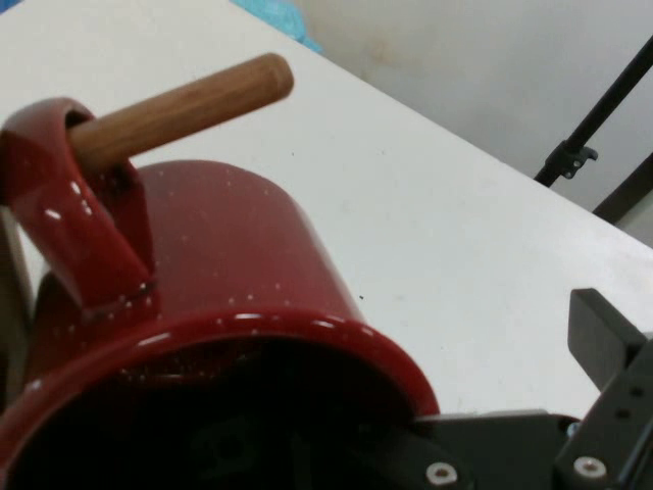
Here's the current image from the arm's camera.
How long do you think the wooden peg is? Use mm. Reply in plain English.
I make the wooden peg about 45 millimeters.

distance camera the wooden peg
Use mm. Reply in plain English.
Roughly 121 millimeters from the viewpoint.

